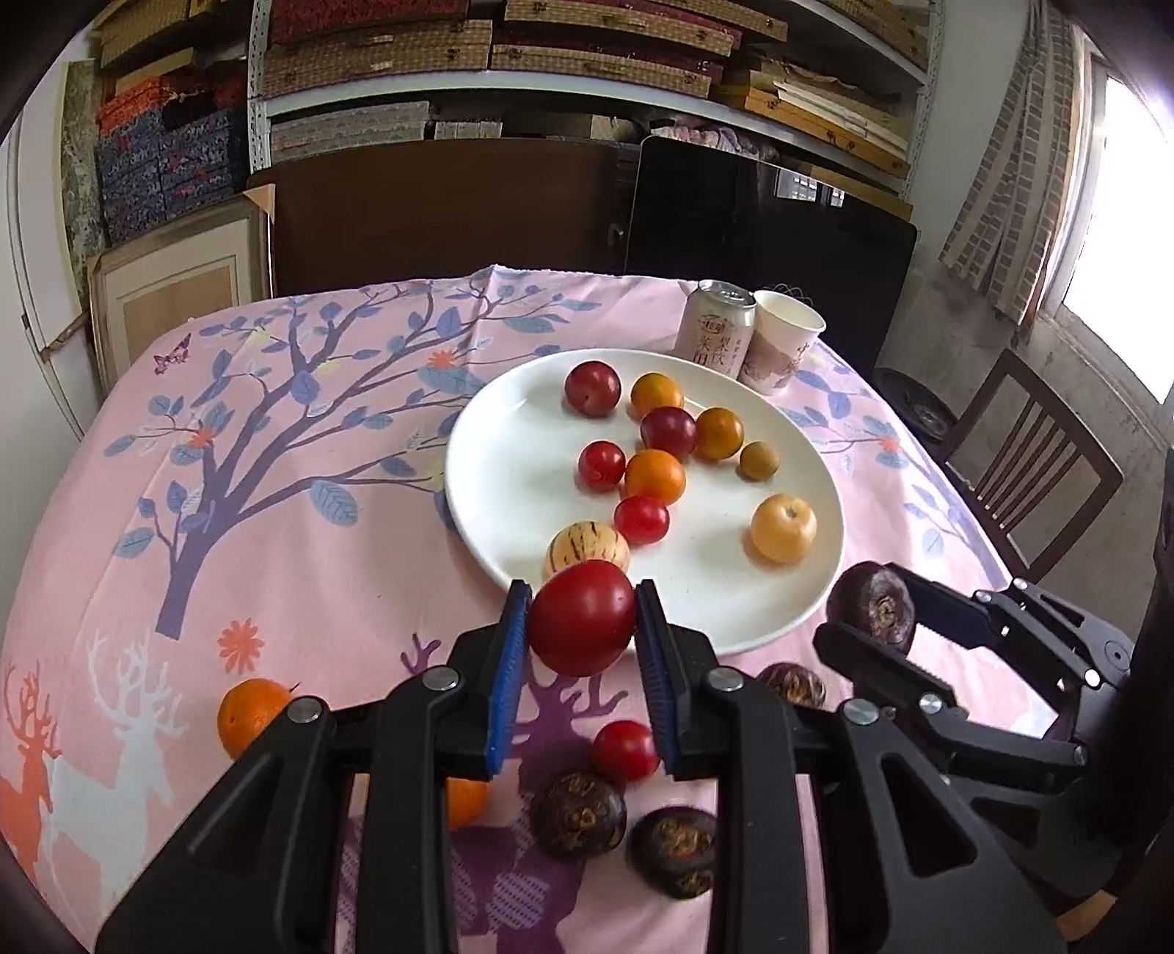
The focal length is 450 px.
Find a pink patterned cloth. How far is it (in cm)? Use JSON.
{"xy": [294, 441], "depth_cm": 28.3}
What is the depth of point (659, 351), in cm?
42.5
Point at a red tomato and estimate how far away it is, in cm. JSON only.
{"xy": [584, 617], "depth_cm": 10.6}
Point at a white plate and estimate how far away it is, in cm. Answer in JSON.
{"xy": [507, 412], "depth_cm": 30.4}
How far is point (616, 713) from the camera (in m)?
0.196
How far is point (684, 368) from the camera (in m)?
0.357
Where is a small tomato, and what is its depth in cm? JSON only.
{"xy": [626, 751], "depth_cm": 16.2}
